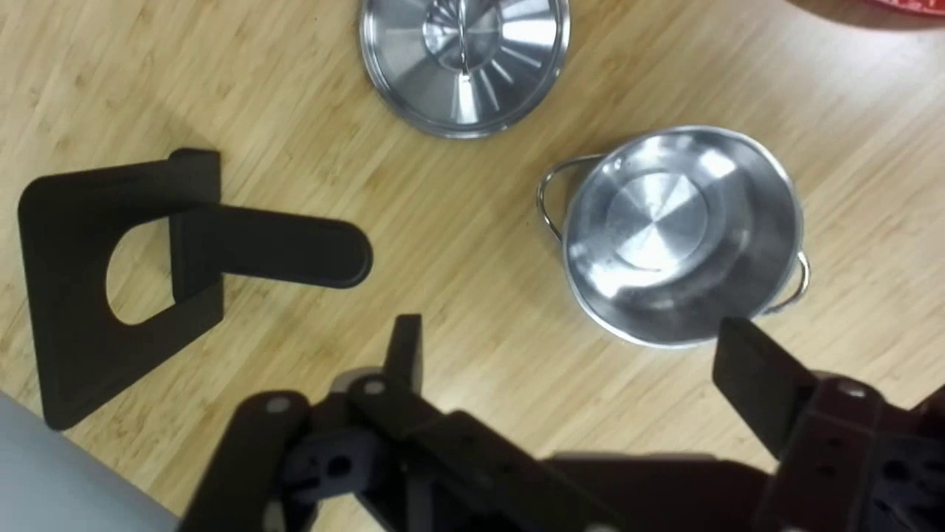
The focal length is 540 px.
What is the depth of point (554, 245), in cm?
34.8
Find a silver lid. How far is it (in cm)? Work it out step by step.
Position in the image: (464, 56)
Endpoints: (367, 69), (560, 69)
Size in the image = 560 − 367 = 193 px
True size ≈ 11.4 cm
Distance from the camera = focal length × true size ÷ size in the image = 540 × 11.4 ÷ 193 = 31.9 cm
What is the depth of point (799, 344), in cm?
34.7
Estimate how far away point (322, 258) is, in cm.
36.6
